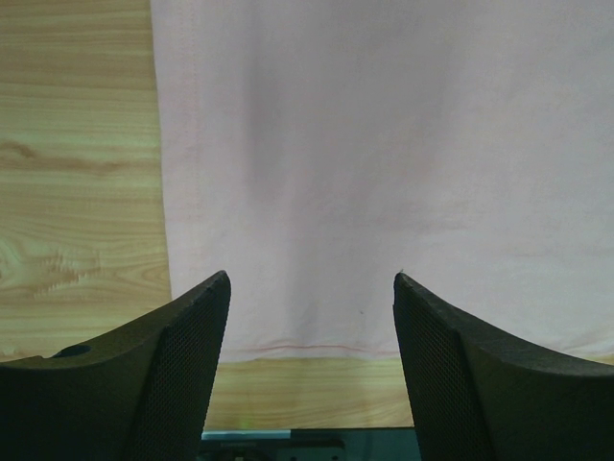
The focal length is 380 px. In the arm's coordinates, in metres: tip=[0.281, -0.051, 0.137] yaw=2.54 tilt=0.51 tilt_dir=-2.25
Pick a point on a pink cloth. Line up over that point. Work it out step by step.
Pink cloth: pixel (352, 141)
Spot straight below the gripper: (304, 200)
Gap right in the picture: about 0.033 m
Gap up in the picture: about 0.042 m
Picture right, in the arm's axes = (cos(yaw), sin(yaw)) = (cos(2.54), sin(2.54)) = (-0.824, 0.566)
Picture up, in the arm's axes = (-sin(yaw), cos(yaw)) = (-0.566, -0.824)
Move = gap right * picture right + gap up * picture up = 0.033 * (-0.824, 0.566) + 0.042 * (-0.566, -0.824) = (-0.051, -0.016) m
Goal = tip + move = (0.281, -0.051) + (-0.051, -0.016) = (0.230, -0.067) m
Distance to move = sqrt((-0.051)^2 + (-0.016)^2) = 0.053 m
Lined up before the move (within 0.02 m)? 0.053 >= 0.02, so no
